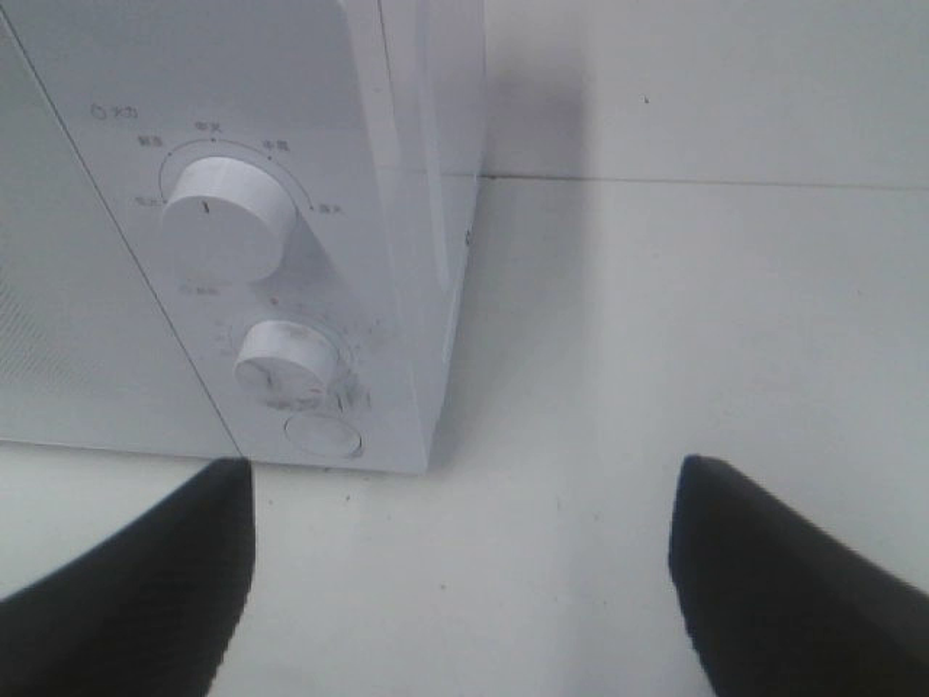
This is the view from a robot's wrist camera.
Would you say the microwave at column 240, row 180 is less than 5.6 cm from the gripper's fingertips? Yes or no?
no
